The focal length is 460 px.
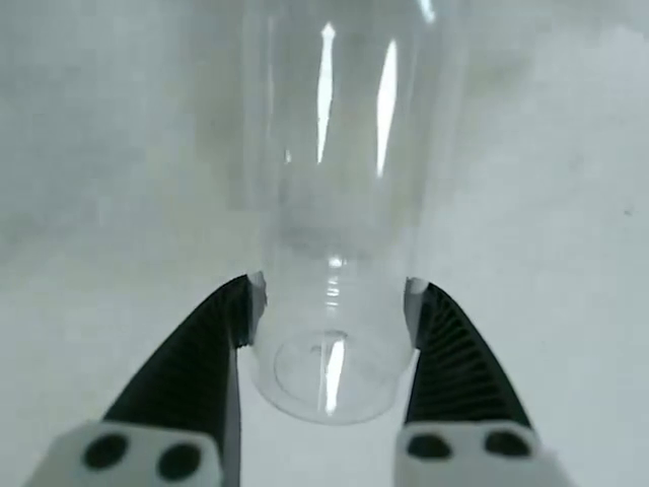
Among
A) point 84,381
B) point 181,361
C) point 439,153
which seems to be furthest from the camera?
point 84,381

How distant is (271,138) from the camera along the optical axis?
0.432 feet

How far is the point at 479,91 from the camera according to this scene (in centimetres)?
12.3

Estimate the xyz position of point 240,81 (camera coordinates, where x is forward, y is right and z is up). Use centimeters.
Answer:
(12.7, -2.6, 4.5)

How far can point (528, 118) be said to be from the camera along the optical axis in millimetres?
124

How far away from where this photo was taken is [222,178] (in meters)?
0.138

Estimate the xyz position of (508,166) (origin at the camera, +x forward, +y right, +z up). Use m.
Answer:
(0.130, 0.049, 0.022)

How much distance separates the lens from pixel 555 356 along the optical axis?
155mm

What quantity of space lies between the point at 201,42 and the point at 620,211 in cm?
12.7

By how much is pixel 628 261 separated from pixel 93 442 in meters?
0.146

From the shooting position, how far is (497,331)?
0.501 feet

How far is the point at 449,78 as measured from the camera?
0.122 m

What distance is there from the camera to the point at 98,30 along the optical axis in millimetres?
123

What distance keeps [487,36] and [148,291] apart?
0.130 metres

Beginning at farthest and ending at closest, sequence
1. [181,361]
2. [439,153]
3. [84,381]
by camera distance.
[84,381] > [439,153] > [181,361]

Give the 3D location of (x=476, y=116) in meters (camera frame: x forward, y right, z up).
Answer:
(0.125, 0.039, 0.035)

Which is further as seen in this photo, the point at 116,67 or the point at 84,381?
the point at 84,381

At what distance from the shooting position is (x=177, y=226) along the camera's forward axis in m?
0.146

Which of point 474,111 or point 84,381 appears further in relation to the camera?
point 84,381

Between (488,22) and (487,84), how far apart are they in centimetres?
1.5

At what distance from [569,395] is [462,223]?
0.078 m
